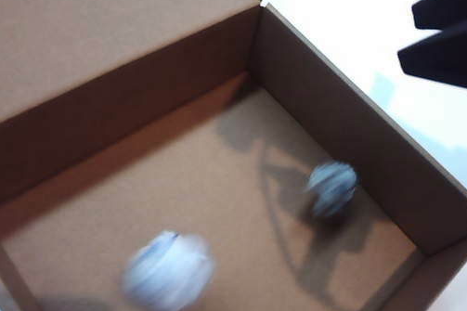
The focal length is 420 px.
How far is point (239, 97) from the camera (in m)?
0.309
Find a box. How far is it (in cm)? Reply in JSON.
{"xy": [136, 101], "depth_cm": 26.1}
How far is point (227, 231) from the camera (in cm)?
25.9
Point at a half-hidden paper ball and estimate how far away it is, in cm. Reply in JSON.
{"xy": [334, 178], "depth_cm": 25.4}
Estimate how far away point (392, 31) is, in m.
0.375
